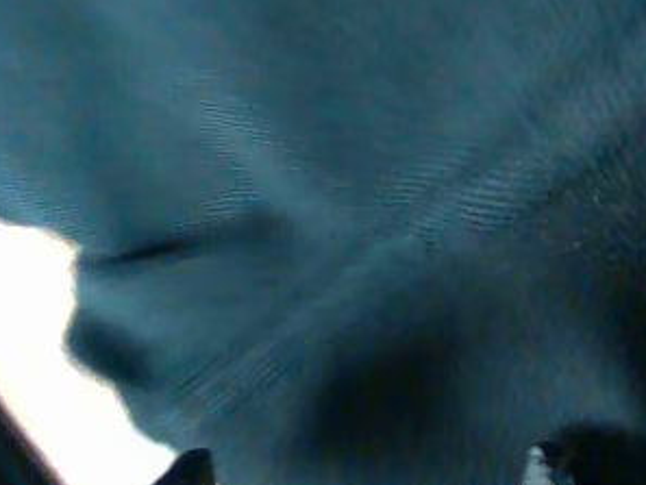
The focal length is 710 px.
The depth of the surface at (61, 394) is 213 mm.
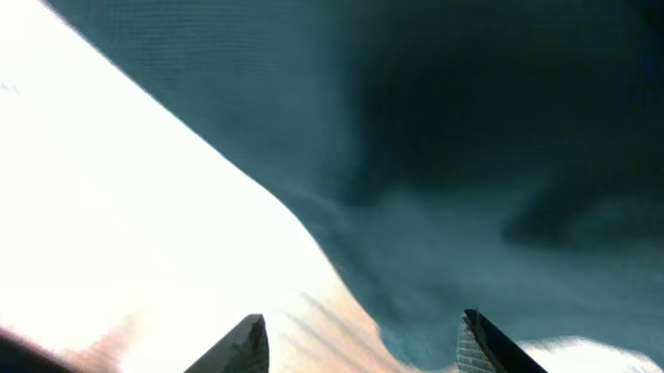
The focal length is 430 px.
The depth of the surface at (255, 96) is 114 mm.
